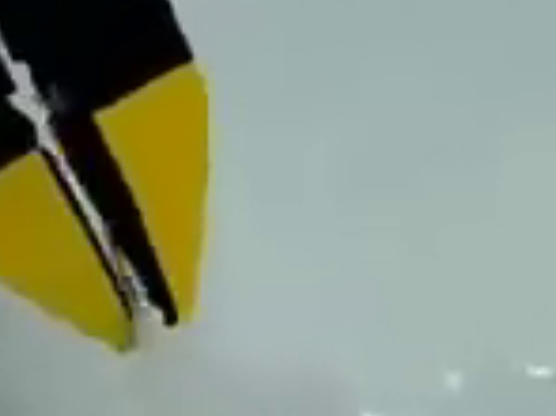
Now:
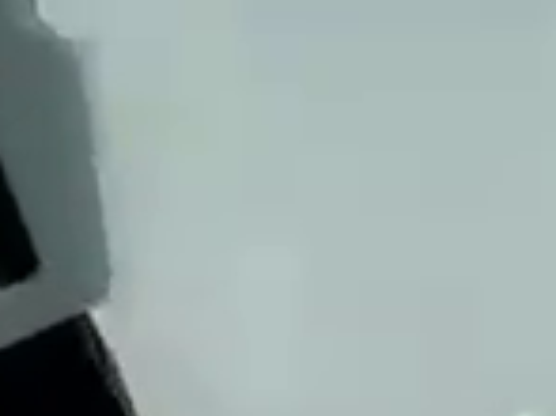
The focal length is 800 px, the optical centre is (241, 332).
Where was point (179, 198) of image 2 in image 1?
[248, 163]
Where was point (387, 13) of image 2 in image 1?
out of view
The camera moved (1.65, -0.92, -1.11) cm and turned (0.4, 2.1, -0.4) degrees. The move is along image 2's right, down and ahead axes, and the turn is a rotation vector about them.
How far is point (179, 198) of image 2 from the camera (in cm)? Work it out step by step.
Same point in image 1: (248, 163)
Lens distortion: small
With the camera's turn undone = (248, 163) rotated by (-0.4, -2.1, 0.4) degrees = (220, 169)
Shift in x = 220 - 179 = 41 px
Pixels from centre = 220 - 241 = -21 px
Depth = (focal length * move right - pixels from centre * move ahead) / shift = (800 * 1.65 - (-21) * (-1.11)) / 41 = (1320 - 23.31) / 41 = 1296.69 / 41 = 31.6 cm
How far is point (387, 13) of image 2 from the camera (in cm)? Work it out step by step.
Same point in image 1: out of view, so can't triangulate
Depth ~ 46.8 cm
